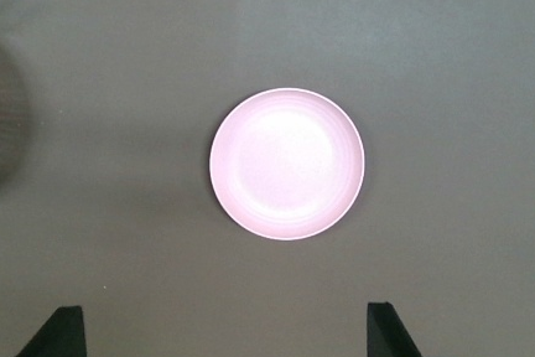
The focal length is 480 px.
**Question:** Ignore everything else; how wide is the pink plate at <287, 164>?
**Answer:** About 19.8 cm

